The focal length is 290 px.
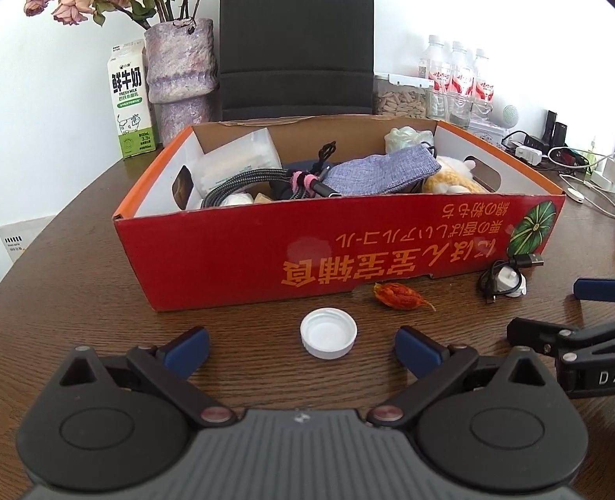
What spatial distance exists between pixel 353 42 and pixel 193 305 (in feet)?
1.492

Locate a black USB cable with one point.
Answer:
[506,282]

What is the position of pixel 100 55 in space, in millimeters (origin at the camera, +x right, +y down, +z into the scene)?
(-458, -440, 419)

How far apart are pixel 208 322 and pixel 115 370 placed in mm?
91

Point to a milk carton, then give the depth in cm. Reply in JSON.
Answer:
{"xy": [129, 112], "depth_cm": 43.5}

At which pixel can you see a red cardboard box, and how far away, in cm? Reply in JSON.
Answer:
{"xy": [266, 253], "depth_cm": 15.5}

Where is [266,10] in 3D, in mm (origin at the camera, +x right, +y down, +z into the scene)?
(-65, -391, 354)

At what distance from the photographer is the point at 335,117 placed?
1.088ft

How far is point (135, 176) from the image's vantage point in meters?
0.387

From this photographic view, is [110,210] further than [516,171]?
Yes

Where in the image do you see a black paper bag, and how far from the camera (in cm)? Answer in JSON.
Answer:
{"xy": [296, 53], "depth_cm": 40.1}

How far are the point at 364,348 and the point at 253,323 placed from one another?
0.218 ft

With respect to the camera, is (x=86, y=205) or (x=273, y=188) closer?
(x=273, y=188)

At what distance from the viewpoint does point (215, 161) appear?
27.8 centimetres

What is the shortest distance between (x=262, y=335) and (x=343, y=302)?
5.5 cm

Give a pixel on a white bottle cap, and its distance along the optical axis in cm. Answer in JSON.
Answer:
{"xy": [328, 339], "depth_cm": 15.0}

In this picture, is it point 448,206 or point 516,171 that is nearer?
point 448,206

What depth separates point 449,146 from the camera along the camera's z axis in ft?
1.096

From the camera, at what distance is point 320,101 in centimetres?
44.9

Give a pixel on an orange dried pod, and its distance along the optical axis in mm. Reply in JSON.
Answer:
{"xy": [400, 296], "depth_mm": 170}

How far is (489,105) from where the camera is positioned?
50.3cm

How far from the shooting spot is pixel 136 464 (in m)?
0.036

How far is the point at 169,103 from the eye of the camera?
43.0 centimetres
